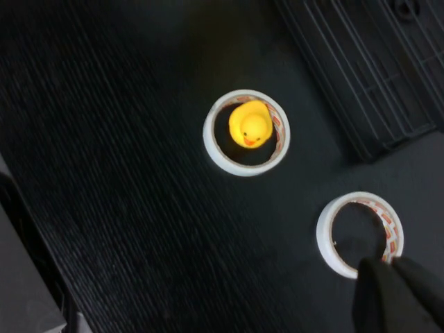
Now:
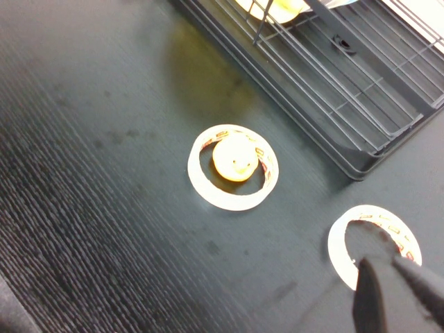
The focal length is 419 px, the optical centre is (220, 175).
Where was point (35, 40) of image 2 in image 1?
out of view
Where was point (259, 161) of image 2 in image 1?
[274, 130]
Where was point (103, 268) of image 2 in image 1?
[110, 210]
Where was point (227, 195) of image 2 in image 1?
[233, 163]
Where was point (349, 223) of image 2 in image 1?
[345, 204]
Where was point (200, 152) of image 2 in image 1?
[218, 114]
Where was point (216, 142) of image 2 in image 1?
[237, 105]
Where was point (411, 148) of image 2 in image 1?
[437, 136]
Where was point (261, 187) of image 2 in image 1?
[269, 158]
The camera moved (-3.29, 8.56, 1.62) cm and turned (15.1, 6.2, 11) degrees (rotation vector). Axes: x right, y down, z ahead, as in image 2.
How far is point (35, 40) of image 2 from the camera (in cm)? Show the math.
Match in image 1: out of view, so can't triangulate
Depth ≈ 45.9 cm
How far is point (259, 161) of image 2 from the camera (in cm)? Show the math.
Match in image 1: (274, 130)
Lens distortion: small
Corrected for the turn = (274, 130) rotated by (-15.1, -6.2, -11) degrees = (230, 235)
Disparity in y = 235 - 161 = 74 px
Pixels from centre = 235 - 175 = 60 px
Depth = (focal length * move down - pixels from centre * move ahead) / disparity = (419 * 8.56 - 60 * 1.62) / 74 = (3586.64 - 97.2) / 74 = 3489.44 / 74 = 47.2 cm
